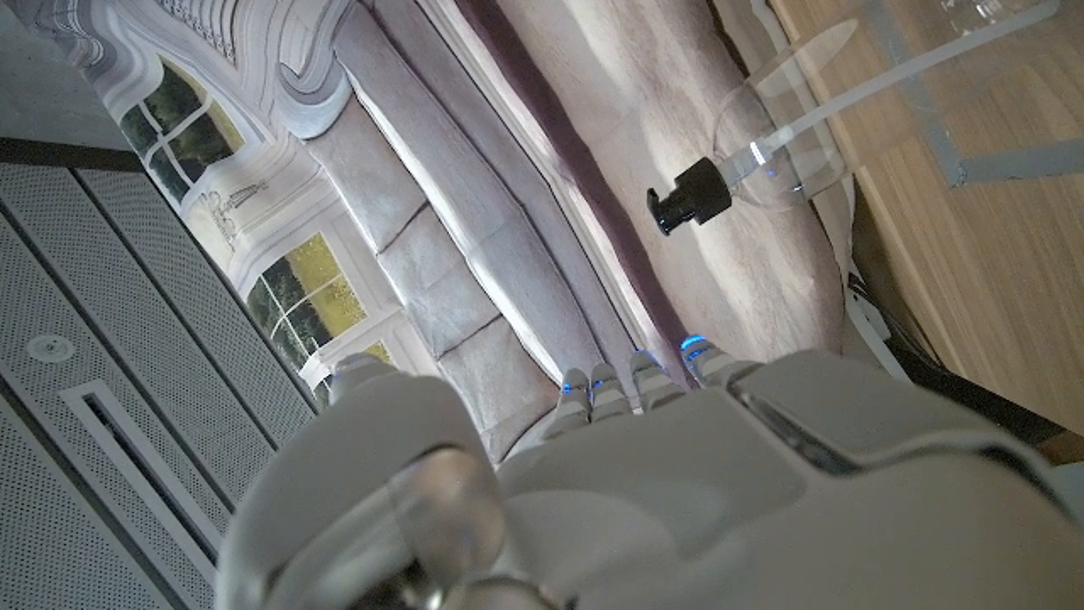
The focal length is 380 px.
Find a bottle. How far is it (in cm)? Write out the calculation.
Pixel: (773, 153)
Edge pixels: (819, 30), (890, 146)
Size in the image = sqrt((890 - 819)^2 + (146 - 30)^2) = 136 px
True size ≈ 6.4 cm
Distance = focal length * true size / size in the image = 380 * 6.4 / 136 = 17.9 cm
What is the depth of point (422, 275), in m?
0.616
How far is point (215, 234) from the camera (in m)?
0.675
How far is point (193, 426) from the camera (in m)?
1.151
